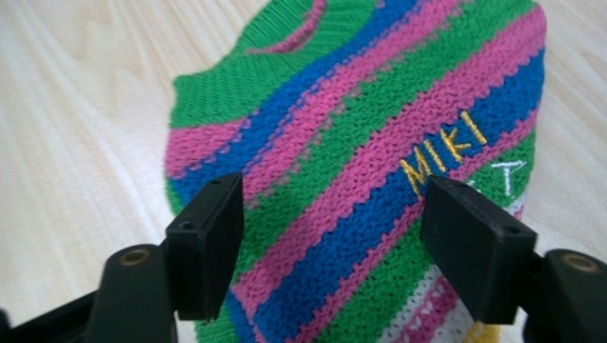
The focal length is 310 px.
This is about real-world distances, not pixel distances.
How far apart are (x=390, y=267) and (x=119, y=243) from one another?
0.381 ft

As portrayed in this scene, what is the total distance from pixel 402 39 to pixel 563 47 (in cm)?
7.8

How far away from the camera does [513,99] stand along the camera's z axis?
9.5 centimetres

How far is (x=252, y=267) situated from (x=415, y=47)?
0.290ft

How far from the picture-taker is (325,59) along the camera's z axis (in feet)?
0.369

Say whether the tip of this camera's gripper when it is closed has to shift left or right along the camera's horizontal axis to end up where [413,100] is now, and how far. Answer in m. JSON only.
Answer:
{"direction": "right", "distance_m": 0.025}

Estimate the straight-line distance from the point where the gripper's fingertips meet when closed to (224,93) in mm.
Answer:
53

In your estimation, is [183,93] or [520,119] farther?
[183,93]

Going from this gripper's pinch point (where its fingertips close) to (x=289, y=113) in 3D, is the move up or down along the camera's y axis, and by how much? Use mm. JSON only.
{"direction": "up", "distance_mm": 26}

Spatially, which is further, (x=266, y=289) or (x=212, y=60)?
(x=212, y=60)

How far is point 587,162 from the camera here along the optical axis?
11.9cm

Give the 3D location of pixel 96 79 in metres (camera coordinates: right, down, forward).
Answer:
(-0.104, -0.047, 0.156)

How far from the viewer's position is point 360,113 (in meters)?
0.098

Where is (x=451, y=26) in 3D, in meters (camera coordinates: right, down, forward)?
(0.050, -0.049, 0.104)

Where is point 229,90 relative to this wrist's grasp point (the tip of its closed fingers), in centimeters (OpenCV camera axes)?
(-3.7, -3.7, 0.6)

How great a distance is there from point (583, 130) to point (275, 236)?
0.127 meters

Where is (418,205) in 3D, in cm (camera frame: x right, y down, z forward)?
(3.5, 1.0, 9.3)

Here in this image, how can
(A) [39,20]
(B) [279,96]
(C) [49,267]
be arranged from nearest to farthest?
1. (B) [279,96]
2. (C) [49,267]
3. (A) [39,20]

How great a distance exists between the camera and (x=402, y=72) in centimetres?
10.0

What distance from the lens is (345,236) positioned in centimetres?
9.1

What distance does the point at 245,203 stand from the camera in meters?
0.100

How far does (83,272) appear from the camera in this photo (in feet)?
0.447

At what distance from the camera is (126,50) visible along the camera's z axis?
0.157 m

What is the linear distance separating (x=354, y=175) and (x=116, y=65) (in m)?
0.137

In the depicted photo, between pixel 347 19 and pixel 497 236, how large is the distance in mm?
102

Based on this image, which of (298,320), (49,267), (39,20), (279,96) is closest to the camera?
(298,320)
